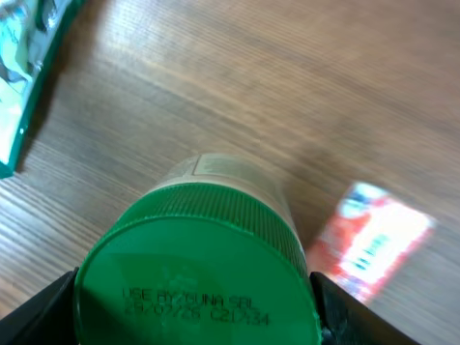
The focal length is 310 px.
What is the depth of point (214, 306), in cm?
7.6
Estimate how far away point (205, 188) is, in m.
0.089
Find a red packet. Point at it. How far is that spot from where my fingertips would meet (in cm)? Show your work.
Where the fingertips would meet: pixel (194, 288), depth ≈ 9.5 cm
Red packet: pixel (377, 228), depth ≈ 22.1 cm
Ahead = object depth - fingertip depth = 22.1 - 9.5 = 12.6 cm
Right of the fingertips ≈ 13.0 cm
Down from the fingertips ≈ 0.5 cm
Straight-line distance = √(ahead² + right² + down²) = √(12.6² + 13.0² + 0.5²) = 18.1 cm
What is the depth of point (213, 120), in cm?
22.9
